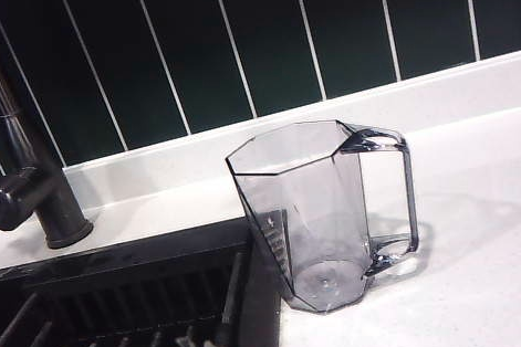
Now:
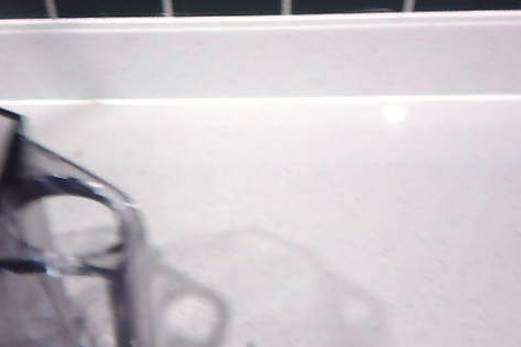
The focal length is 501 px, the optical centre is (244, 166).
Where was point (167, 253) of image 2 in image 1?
[380, 213]
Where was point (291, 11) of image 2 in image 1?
[401, 79]
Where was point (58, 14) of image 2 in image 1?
[258, 115]
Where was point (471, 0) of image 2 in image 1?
[517, 44]
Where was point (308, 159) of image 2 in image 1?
[442, 158]
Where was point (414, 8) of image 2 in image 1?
[481, 57]
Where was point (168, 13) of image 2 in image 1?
[324, 99]
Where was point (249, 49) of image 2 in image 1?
[381, 106]
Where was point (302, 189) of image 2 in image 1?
[446, 171]
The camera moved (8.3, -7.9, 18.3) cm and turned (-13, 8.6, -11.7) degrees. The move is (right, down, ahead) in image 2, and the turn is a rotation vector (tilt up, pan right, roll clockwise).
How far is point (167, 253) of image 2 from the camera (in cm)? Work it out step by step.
Same point in image 1: (380, 213)
Lens distortion: small
With the camera's turn undone = (380, 213) rotated by (13, -8.6, 11.7) degrees = (302, 118)
Parallax in x = 302 - 167 = 135 px
Pixels from centre = 302 - 244 = 58 px
Depth = (focal length * move right - pixels from centre * move ahead) / parallax = (501 * 8.3 - 58 * 18.3) / 135 = (4158.3 - 1061.4) / 135 = 3096.9 / 135 = 22.9 cm
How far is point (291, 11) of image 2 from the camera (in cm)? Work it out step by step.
Same point in image 1: (401, 79)
Lens distortion: small
With the camera's turn undone = (401, 79) rotated by (13, -8.6, 11.7) degrees = (355, -11)
Parallax in x = 355 - 291 = 64 px
Pixels from centre = 355 - 244 = 111 px
Depth = (focal length * move right - pixels from centre * move ahead) / parallax = (501 * 8.3 - 111 * 18.3) / 64 = (4158.3 - 2031.3) / 64 = 2127 / 64 = 33.2 cm
